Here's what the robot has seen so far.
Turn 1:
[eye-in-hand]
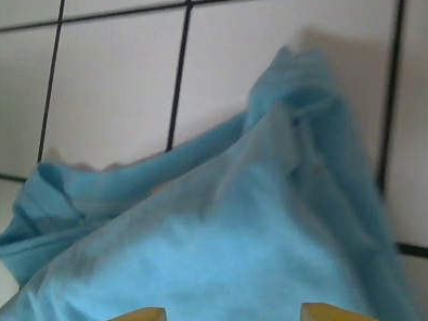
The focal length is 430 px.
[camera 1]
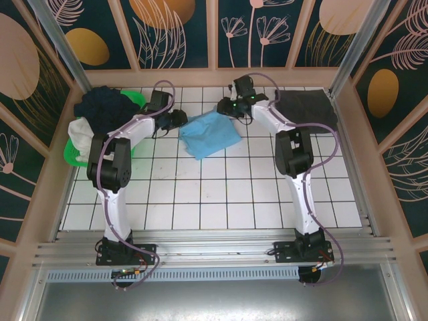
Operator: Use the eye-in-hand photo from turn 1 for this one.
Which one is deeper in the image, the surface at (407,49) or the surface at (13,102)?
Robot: surface at (13,102)
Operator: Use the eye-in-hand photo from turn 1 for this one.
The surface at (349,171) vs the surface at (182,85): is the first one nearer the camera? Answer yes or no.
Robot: yes
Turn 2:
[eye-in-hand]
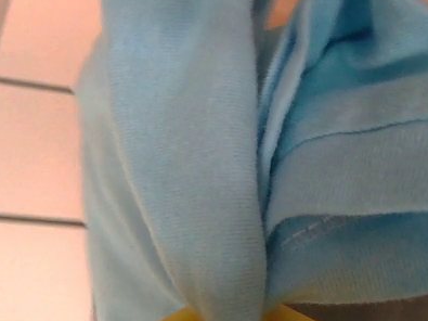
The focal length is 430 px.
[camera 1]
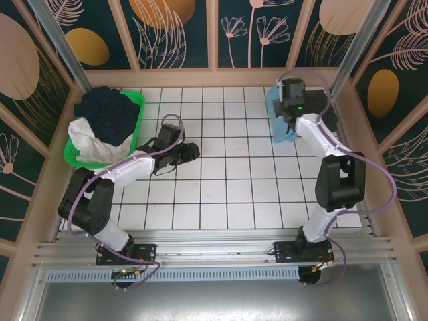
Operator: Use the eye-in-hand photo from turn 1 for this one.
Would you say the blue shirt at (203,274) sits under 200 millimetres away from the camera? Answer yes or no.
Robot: yes
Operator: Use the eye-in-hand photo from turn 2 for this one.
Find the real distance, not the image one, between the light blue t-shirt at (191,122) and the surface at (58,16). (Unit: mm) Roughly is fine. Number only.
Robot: 302
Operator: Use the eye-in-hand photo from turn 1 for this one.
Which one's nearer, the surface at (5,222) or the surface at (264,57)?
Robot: surface at (264,57)
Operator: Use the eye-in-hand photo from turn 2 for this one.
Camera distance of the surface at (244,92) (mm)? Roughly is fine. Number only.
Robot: 86
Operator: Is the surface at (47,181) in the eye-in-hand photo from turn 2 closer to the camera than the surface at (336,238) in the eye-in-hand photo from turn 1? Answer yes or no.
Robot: no
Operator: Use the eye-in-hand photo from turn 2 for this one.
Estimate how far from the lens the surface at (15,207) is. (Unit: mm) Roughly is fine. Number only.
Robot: 274
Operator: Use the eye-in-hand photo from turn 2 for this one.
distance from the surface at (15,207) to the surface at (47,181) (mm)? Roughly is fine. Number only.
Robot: 25
